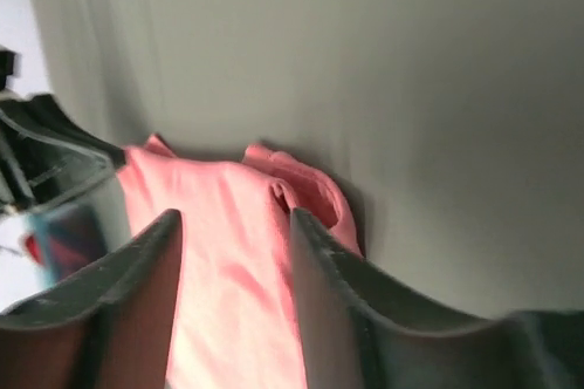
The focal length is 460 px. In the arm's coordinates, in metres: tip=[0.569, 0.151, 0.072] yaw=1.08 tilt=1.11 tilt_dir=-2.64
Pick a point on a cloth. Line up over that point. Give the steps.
Cloth: pixel (235, 375)
Spot straight below the gripper: (338, 187)
Error right in the image ≈ -0.066 m
Error up in the image ≈ -0.150 m
Image right, in the arm's axes = (cos(yaw), sin(yaw)) = (cos(1.08), sin(1.08)) = (0.471, 0.882)
Image up, in the arm's axes = (-sin(yaw), cos(yaw)) = (-0.882, 0.471)
Move = error right * image right + error up * image up = -0.066 * (0.471, 0.882) + (-0.150) * (-0.882, 0.471) = (0.101, -0.129) m
Goal = tip + move = (0.569, 0.151) + (0.101, -0.129) = (0.670, 0.022) m
Length of the move = sqrt(0.101^2 + (-0.129)^2) = 0.164 m
Lined up to begin with (within 0.02 m)? 0.164 >= 0.02, so no
